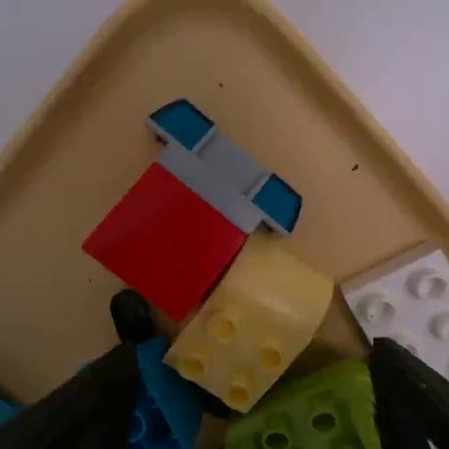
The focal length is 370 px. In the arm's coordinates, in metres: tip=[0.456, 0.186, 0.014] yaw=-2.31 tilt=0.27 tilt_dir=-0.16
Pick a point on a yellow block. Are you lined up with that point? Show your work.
Yellow block: pixel (259, 312)
Spot straight below the gripper: (261, 337)
Offset right in the image ≈ 0.000 m
Offset up in the image ≈ 0.008 m
Image right, in the arm's axes = (cos(yaw), sin(yaw)) = (cos(-2.31), sin(-2.31)) = (-0.674, -0.739)
Image up, in the arm's axes = (-sin(yaw), cos(yaw)) = (0.739, -0.674)
Move = offset right · image right + offset up · image up = 0.000 · (-0.674, -0.739) + 0.008 · (0.739, -0.674) = (0.006, -0.005) m
New position = tip + move = (0.456, 0.186) + (0.006, -0.005) = (0.462, 0.181) m
Distance to move = √(0.006² + (-0.005)²) = 0.008 m
Lined up (within 0.02 m)? 0.008 < 0.02, so yes
